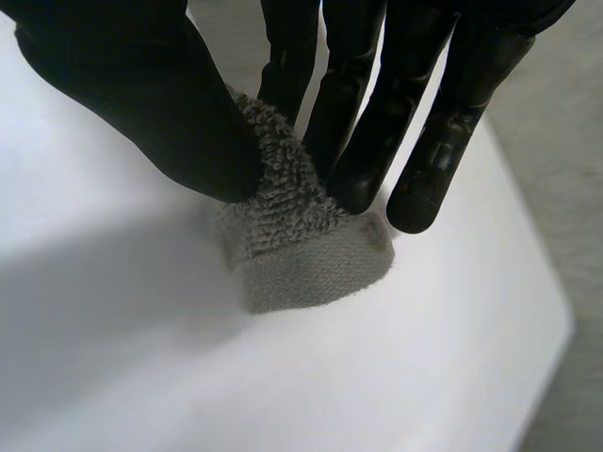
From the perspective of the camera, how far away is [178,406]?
22.8cm

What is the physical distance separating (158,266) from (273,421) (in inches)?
5.34

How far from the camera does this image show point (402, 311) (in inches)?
14.20

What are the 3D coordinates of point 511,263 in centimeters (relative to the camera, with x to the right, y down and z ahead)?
(30.6, 5.8, 53.1)

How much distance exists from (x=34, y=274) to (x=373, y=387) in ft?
0.880

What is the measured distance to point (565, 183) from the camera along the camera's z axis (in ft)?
2.006

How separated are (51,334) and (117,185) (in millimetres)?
95

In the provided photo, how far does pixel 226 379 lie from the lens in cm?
24.9

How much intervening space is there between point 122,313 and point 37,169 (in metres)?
0.098

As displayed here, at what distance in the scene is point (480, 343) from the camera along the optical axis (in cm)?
42.4

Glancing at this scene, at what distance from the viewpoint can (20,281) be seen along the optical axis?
198mm

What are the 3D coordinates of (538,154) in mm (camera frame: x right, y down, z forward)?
(411, -116, 629)

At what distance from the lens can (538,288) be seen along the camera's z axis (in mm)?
562

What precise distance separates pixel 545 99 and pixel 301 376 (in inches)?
23.72

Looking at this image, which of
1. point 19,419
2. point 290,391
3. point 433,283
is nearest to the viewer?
point 19,419

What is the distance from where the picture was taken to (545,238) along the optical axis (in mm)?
648

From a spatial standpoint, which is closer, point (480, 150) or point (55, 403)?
point (55, 403)

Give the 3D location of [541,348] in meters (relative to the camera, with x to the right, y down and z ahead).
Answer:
(0.342, 0.177, 0.516)

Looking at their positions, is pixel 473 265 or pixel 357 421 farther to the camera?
pixel 473 265

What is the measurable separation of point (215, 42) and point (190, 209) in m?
0.160

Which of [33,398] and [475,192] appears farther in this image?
[475,192]

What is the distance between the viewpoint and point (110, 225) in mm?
229

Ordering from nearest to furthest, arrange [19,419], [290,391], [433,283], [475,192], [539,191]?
[19,419], [290,391], [433,283], [475,192], [539,191]
